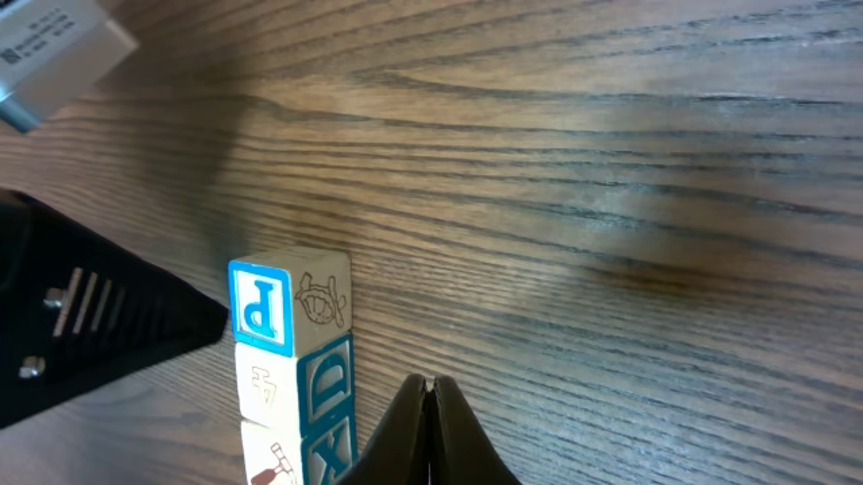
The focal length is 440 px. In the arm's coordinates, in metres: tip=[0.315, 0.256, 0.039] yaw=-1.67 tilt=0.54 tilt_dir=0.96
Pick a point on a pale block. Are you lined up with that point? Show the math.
Pale block: at (289, 283)
Where the gripper would land: (499, 328)
Offset right in the image ≈ -0.060 m
Offset up in the image ≈ 0.014 m
Image right, in the arm's axes = (cos(yaw), sin(yaw)) = (cos(-1.67), sin(-1.67)) = (-0.099, -0.995)
Image up, in the arm's axes = (-sin(yaw), cos(yaw)) = (0.995, -0.099)
Move = offset right * image right + offset up * image up = -0.060 * (-0.099, -0.995) + 0.014 * (0.995, -0.099) = (0.020, 0.058) m
Goal = tip + move = (0.315, 0.256) + (0.020, 0.058) = (0.335, 0.314) m
Distance to move = sqrt(0.020^2 + 0.058^2) = 0.061 m
Lined up (within 0.02 m)? 0.061 >= 0.02, so no
